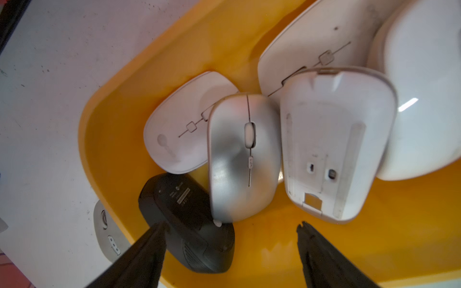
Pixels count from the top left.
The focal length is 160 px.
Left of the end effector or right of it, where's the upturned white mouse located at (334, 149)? right
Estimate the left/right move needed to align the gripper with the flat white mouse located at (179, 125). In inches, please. left: 1.6 inches
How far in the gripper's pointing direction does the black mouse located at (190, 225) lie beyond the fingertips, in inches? 0.9 inches
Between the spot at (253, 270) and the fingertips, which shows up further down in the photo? the spot at (253, 270)
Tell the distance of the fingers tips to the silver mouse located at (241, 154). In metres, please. 0.048 metres
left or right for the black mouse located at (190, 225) left
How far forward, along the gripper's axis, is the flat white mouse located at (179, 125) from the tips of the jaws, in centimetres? 5.8 centimetres
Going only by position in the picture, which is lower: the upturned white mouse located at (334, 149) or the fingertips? the fingertips
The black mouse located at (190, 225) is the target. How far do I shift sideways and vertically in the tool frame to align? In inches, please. left: 1.3 inches and down: 0.9 inches
